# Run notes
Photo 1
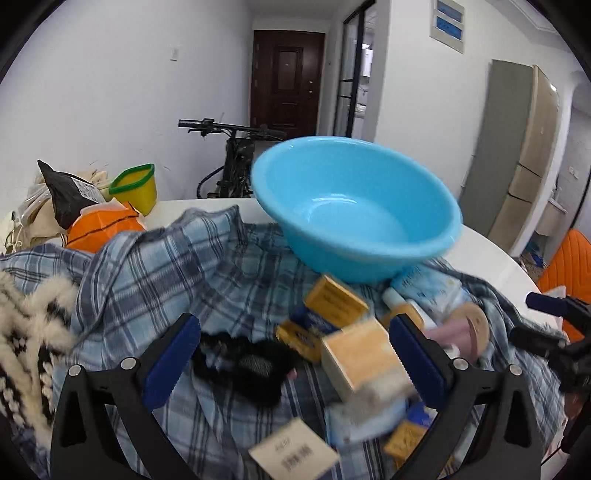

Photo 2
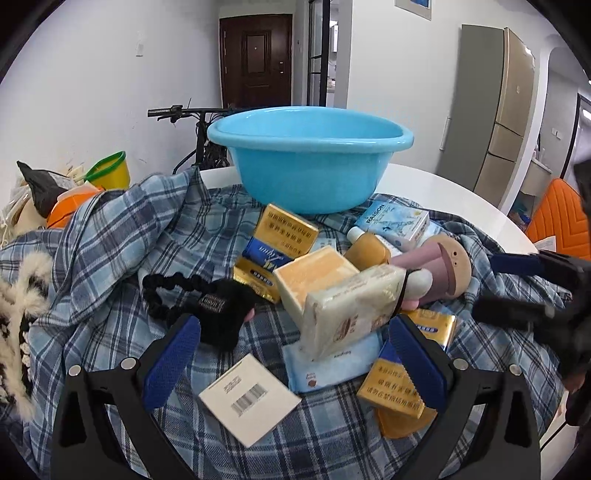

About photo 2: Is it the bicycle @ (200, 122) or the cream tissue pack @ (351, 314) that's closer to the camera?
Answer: the cream tissue pack
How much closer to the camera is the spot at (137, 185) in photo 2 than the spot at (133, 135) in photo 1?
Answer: 49.0 cm
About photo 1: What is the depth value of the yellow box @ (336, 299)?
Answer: 20.7 cm
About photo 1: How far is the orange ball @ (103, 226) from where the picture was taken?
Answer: 26.3 cm
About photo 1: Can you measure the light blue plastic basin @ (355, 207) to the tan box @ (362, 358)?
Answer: 30.0 cm
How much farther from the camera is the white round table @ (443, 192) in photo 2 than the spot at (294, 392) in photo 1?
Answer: 25.4 cm
